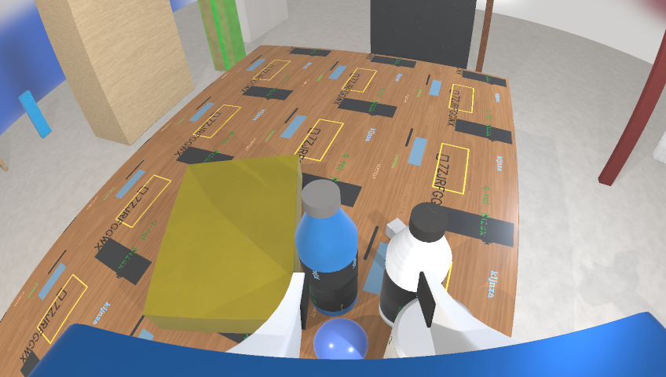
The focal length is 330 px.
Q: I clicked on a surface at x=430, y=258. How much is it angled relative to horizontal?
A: 64 deg
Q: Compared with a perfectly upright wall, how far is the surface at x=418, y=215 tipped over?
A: 90 deg
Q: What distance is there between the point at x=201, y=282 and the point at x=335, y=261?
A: 18 cm
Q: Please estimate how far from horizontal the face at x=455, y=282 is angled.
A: 0 deg
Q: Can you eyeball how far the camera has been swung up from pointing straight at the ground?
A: 44 deg
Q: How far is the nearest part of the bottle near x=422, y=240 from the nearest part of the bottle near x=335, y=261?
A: 3 cm
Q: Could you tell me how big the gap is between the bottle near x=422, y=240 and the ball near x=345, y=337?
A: 3 cm
